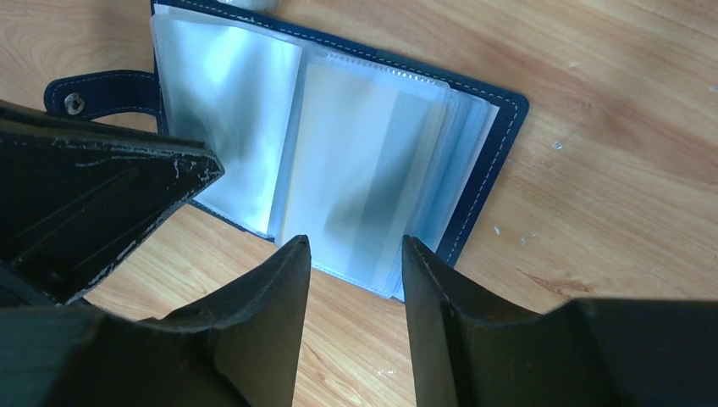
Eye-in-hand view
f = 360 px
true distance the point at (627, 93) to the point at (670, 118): 0.015 m.
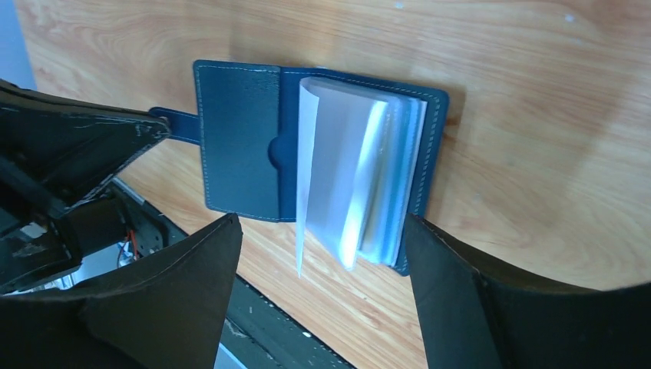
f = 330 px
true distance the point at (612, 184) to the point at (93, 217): 0.464 m.
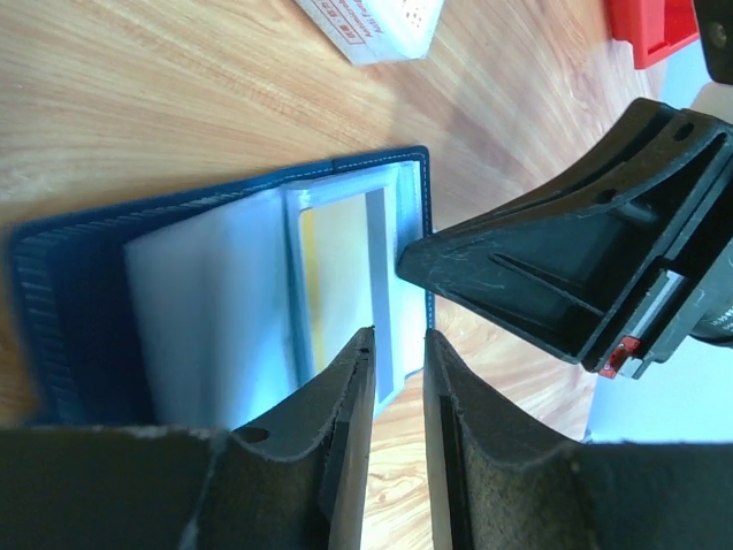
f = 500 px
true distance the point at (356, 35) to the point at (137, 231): 0.086 m.
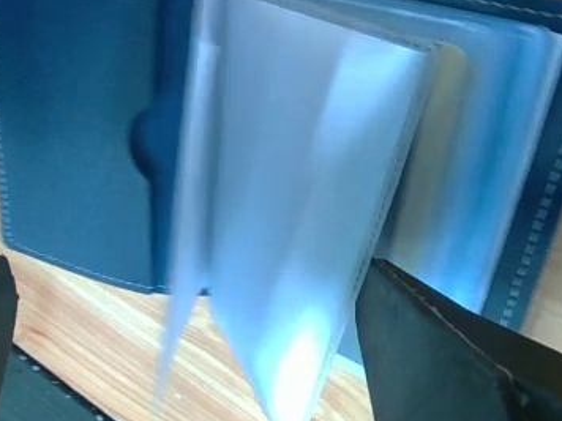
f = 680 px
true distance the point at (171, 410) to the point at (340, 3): 0.169 m.
